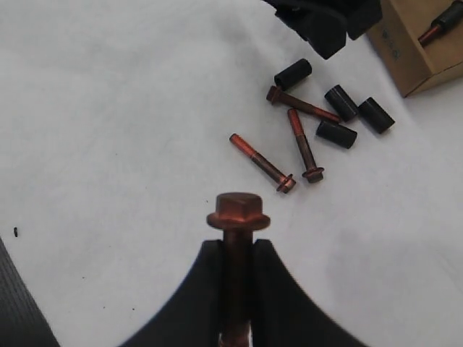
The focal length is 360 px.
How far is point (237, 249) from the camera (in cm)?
10.7
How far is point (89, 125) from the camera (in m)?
0.341
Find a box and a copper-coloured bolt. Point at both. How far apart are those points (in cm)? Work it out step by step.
Box: at (417, 68), depth ≈ 32.6 cm
Copper-coloured bolt: at (314, 173), depth ≈ 32.4 cm
Gap in the image plane ≈ 13.3 cm
Depth gap = 32.6 - 32.4 = 0.2 cm
Total distance = √(gap in the image plane² + depth gap²) = √(13.3² + 0.2²) = 13.3 cm
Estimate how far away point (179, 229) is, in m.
0.319
